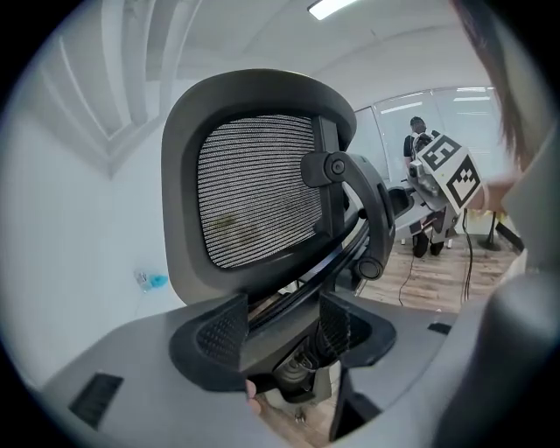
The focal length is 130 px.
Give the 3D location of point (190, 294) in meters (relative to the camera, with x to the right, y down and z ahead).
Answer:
(-0.070, 0.055, 0.083)

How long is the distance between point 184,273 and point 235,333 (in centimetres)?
5.6

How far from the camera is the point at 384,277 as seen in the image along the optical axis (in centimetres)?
115.6

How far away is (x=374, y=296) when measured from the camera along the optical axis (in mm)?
1015

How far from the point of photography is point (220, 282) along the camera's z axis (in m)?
0.092

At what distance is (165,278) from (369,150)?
315.5cm

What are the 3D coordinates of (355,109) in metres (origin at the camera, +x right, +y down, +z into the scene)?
(1.352, -2.074, 1.742)

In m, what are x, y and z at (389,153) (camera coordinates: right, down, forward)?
(1.839, -1.196, 1.691)

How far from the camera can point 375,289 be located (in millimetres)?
1081

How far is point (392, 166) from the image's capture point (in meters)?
1.741

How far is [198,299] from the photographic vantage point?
0.281 feet

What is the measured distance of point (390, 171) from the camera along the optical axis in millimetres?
1783

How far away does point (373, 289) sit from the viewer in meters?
1.093

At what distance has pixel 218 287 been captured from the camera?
0.090m

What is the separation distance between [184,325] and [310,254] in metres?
0.118
